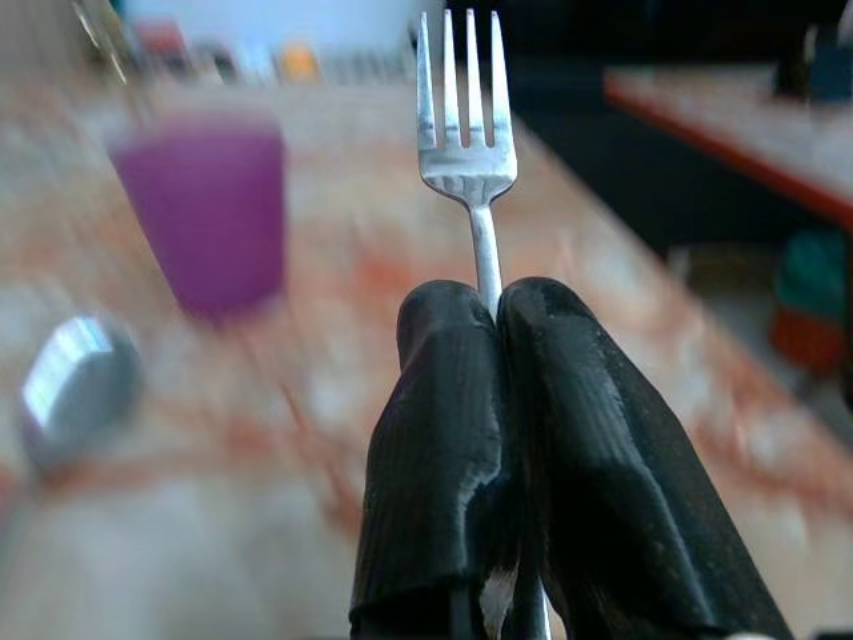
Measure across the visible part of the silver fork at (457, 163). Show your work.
Real size ≈ 2.3 cm
Opposite edges: (419, 165), (516, 161)
Apparent size = √((516 − 419)² + (165 − 161)²) = 97 px
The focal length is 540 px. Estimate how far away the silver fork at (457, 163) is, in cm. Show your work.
Distance from the camera = focal length × real size ÷ apparent size = 540 × 2.3 ÷ 97 = 12.8 cm
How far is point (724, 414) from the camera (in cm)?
21.5
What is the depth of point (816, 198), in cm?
44.9
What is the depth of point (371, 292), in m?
0.281
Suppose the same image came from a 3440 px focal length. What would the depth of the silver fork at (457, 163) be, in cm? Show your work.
Distance from the camera = focal length × real size ÷ apparent size = 3440 × 2.3 ÷ 97 = 81.6 cm
